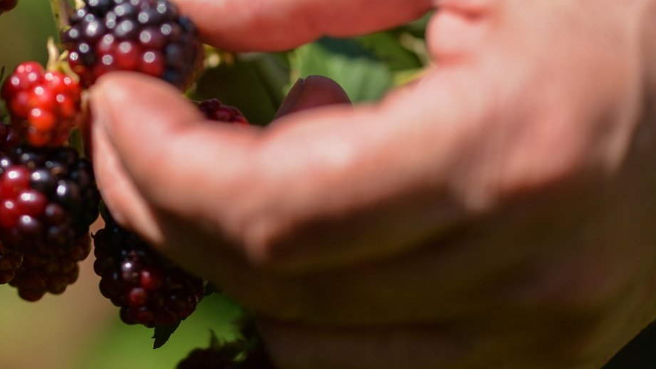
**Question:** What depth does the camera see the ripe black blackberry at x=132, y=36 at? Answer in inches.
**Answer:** 9.3 inches

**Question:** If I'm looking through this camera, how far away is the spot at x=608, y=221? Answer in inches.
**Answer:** 8.9 inches

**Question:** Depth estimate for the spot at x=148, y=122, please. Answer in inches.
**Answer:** 8.9 inches

